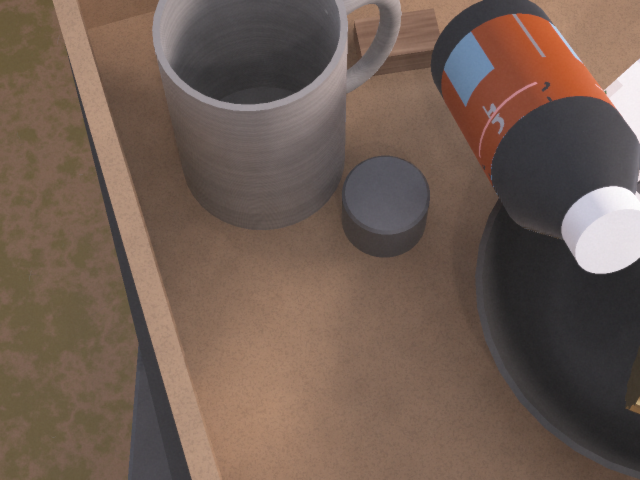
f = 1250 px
the cylinder located at (385, 206) depth value ... 22.5 inches
the block located at (407, 44) depth value ... 24.5 inches
measured depth of the spot at pixel (386, 124) ... 24.5 inches
farther target (the bottle located at (542, 130), the spot at pixel (157, 151)) ... The spot at pixel (157, 151)
